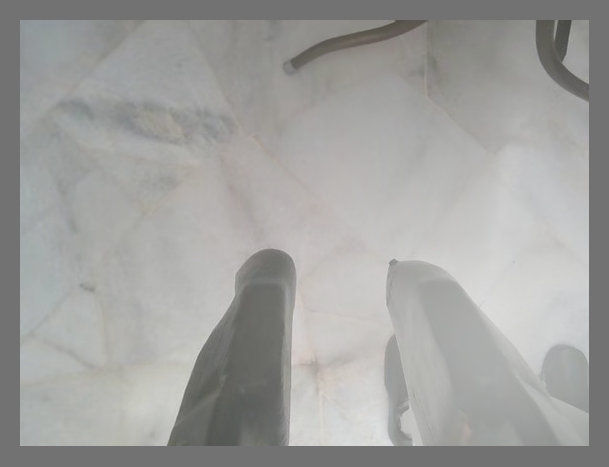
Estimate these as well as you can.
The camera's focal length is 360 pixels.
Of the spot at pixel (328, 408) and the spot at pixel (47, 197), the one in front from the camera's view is the spot at pixel (328, 408).
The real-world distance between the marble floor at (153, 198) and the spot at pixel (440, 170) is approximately 56 centimetres.
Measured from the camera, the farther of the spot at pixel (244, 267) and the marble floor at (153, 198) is the marble floor at (153, 198).
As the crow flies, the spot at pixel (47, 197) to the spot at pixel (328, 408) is 70 centimetres.
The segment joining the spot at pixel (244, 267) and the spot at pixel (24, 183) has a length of 87 centimetres.
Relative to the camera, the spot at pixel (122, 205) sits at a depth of 72 centimetres.
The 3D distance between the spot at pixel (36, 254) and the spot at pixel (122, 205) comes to 20 centimetres.
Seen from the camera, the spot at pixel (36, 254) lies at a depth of 72 centimetres.
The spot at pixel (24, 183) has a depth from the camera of 75 centimetres.
